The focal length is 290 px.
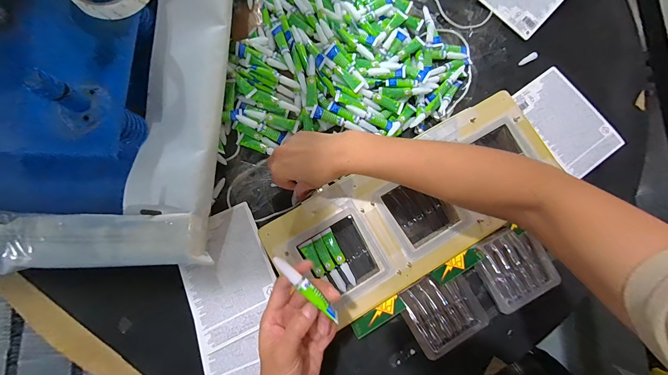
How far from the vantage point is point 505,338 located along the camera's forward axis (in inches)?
16.60

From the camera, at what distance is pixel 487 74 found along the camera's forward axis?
488 mm

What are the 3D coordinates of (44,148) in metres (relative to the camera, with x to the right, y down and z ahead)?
(-0.285, -0.039, 0.283)

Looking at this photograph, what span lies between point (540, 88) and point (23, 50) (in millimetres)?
692

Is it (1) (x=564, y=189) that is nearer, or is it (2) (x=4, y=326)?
(1) (x=564, y=189)

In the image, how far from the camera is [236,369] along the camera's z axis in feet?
1.16

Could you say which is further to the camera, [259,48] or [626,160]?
[626,160]

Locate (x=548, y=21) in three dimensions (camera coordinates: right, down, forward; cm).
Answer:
(37.0, -28.6, 49.6)

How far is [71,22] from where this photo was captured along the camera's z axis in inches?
12.15

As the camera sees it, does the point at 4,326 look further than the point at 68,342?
Yes

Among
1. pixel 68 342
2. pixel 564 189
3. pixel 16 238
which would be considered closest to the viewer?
pixel 564 189

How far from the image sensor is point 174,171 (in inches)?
13.74

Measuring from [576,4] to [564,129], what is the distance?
0.24 meters

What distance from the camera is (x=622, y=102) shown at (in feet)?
1.60

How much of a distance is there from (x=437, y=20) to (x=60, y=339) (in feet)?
2.44

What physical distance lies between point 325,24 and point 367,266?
36.4 cm

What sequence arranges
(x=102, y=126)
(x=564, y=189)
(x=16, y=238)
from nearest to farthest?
(x=564, y=189) → (x=102, y=126) → (x=16, y=238)

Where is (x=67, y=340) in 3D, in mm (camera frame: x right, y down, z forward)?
(-360, 207, 388)

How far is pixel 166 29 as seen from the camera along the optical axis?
362 mm

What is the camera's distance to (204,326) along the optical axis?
14.54 inches

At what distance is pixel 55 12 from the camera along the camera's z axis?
311mm

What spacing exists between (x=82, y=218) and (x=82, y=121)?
0.11 metres

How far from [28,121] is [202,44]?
20.3 cm
